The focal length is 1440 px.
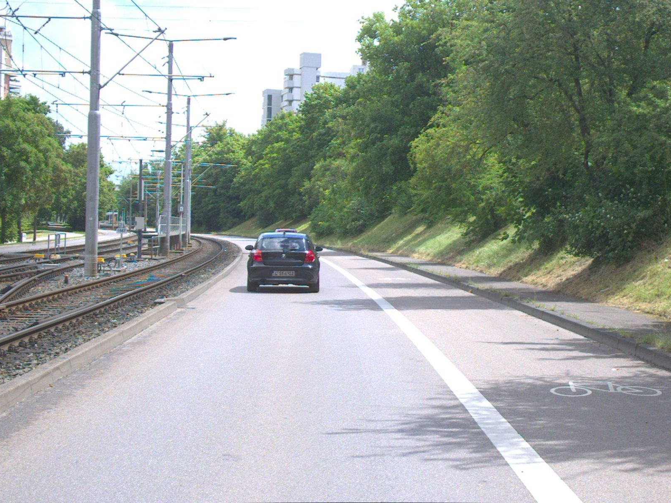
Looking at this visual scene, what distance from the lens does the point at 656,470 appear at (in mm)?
9294

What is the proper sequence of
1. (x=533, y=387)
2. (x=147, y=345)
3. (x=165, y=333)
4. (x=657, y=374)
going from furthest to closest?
(x=165, y=333) > (x=147, y=345) > (x=657, y=374) > (x=533, y=387)

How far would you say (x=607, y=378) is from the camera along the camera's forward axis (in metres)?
14.8

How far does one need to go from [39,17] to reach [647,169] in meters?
19.9

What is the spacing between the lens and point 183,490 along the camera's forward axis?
8.62 metres

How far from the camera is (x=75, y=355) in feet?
52.7

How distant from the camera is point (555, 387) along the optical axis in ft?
46.3

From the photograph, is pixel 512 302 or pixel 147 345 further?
pixel 512 302

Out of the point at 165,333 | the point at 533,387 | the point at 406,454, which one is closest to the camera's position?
the point at 406,454

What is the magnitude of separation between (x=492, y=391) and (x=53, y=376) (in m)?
4.14

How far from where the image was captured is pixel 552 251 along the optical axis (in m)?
39.4

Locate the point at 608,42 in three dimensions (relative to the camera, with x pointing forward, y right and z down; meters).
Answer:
(28.67, 5.46, -4.17)

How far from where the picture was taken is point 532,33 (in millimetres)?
29166

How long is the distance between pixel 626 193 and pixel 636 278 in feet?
7.35

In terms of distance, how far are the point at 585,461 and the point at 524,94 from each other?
20.6 m

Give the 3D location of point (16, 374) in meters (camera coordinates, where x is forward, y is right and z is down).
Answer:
(14.35, -3.18, 1.21)

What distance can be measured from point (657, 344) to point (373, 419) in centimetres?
611

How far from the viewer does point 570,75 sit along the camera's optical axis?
1145 inches

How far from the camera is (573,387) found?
46.3ft

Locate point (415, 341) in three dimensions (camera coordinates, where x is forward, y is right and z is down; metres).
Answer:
(19.70, 1.10, 1.22)

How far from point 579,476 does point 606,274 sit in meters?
22.1

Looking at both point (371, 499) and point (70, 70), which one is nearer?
point (371, 499)

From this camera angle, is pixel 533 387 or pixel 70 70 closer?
pixel 533 387
